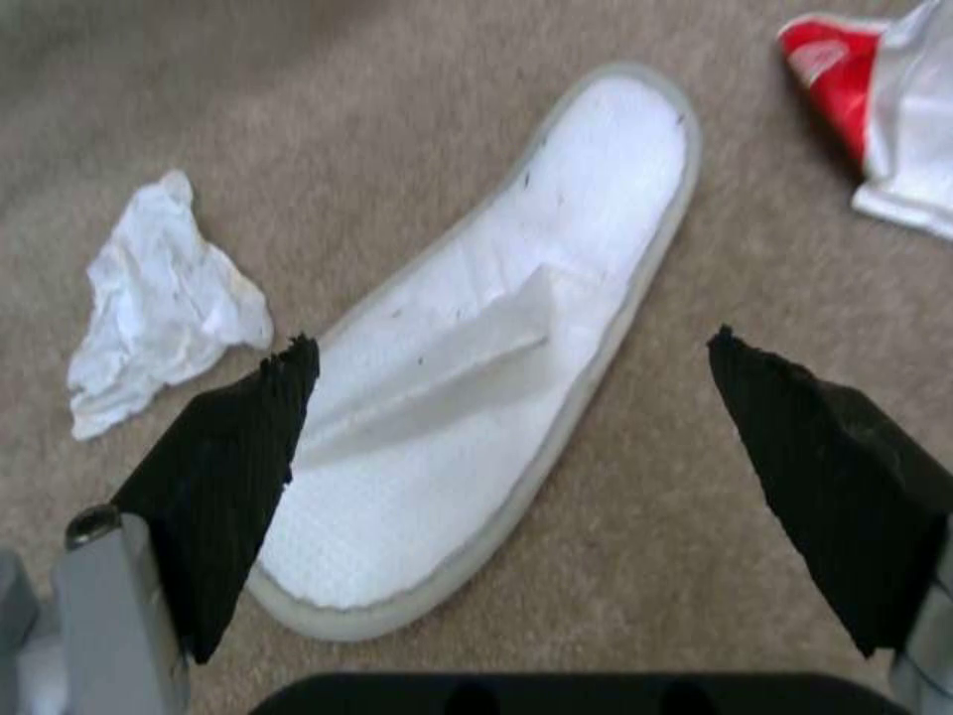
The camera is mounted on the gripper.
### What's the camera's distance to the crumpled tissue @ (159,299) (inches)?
9.7

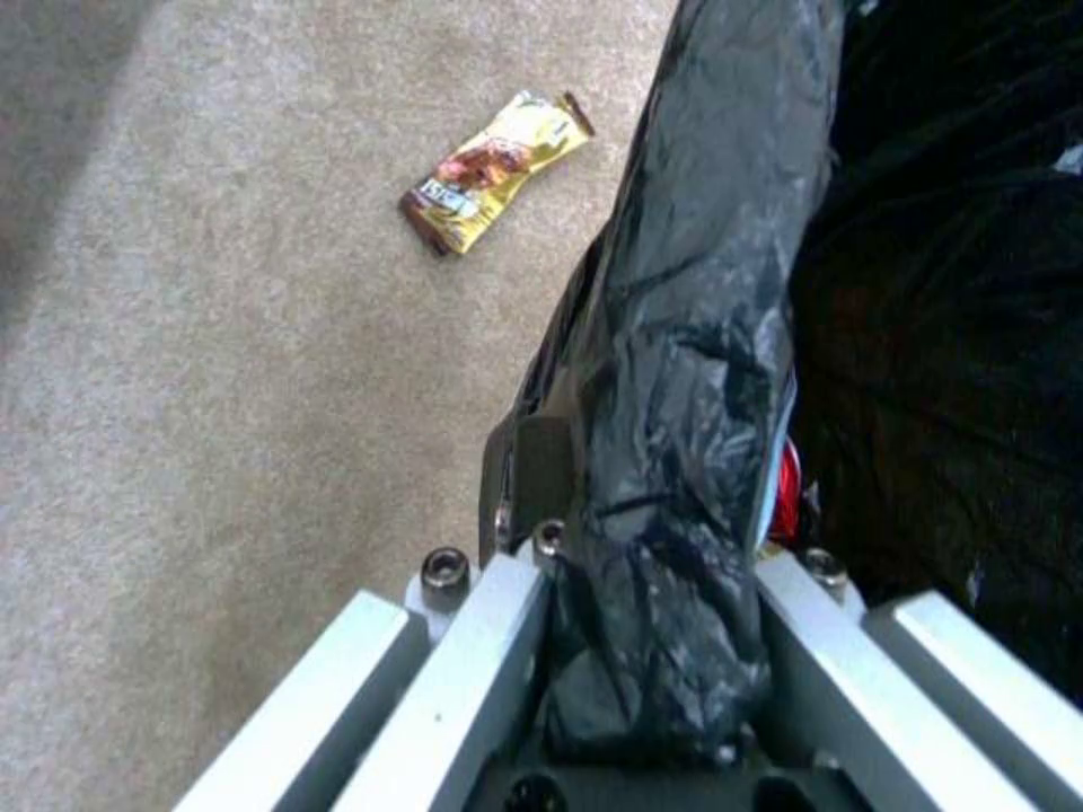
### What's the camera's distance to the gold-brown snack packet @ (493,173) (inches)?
21.1

